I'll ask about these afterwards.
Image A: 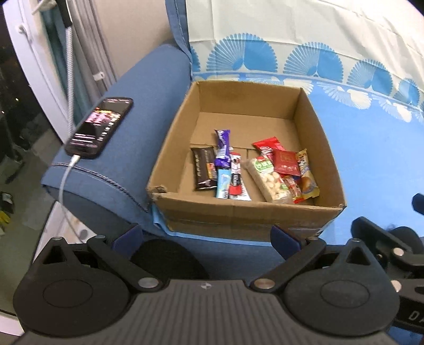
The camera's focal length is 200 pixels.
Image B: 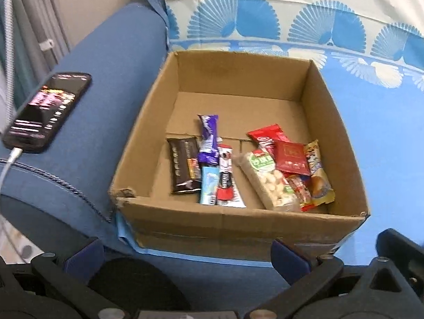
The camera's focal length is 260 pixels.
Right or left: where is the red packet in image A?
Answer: Right
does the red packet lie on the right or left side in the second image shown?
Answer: Right
